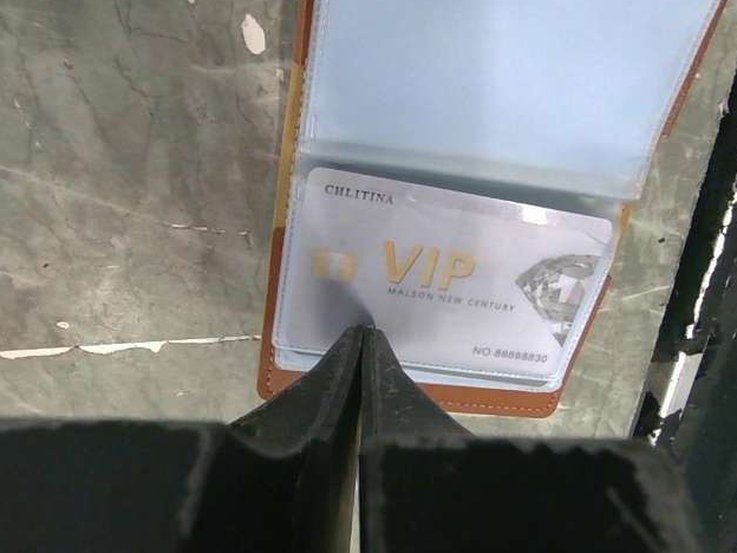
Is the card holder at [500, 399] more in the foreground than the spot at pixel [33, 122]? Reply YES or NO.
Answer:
NO
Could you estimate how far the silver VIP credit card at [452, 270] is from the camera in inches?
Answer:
around 5.7 inches
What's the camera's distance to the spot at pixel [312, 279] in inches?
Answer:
around 5.7 inches
